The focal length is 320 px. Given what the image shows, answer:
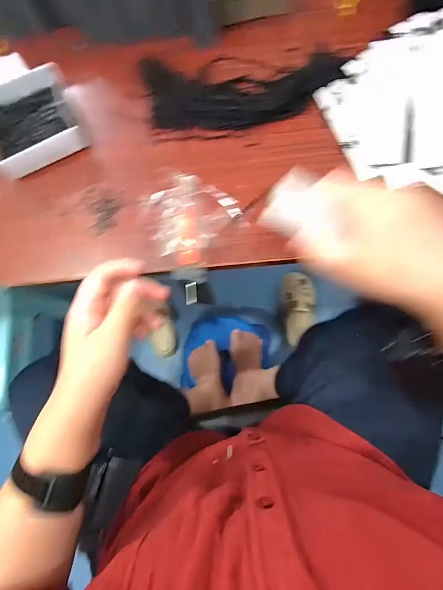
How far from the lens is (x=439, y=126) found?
327 mm

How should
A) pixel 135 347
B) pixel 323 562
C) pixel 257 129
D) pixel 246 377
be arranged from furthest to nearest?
pixel 135 347 > pixel 246 377 > pixel 257 129 > pixel 323 562

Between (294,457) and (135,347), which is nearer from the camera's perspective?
(294,457)

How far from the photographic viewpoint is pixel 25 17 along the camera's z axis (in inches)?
16.25

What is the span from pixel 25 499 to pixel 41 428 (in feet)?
0.186

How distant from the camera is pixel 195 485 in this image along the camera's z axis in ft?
1.008

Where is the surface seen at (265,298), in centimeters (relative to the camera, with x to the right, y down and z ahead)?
(14.4, 1.1, 107.6)

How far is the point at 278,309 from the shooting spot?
1.070 meters

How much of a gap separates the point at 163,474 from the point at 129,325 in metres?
0.258

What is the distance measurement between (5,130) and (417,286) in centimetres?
47.2

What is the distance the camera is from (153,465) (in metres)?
0.426

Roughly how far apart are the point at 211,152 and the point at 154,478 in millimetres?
418

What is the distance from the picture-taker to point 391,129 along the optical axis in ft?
1.133

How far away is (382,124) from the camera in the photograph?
35.0 centimetres

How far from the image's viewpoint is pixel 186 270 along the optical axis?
0.336 meters

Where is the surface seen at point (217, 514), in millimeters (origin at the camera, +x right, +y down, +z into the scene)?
(-3, 171, 248)

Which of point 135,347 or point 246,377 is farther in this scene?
point 135,347

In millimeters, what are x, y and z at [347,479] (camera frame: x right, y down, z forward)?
(117, 171, 297)

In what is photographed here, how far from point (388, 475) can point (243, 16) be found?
1.752ft

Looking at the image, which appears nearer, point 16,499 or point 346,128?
point 16,499

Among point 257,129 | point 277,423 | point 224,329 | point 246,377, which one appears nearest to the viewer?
point 257,129

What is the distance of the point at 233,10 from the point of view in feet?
1.306

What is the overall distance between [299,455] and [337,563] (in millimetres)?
163
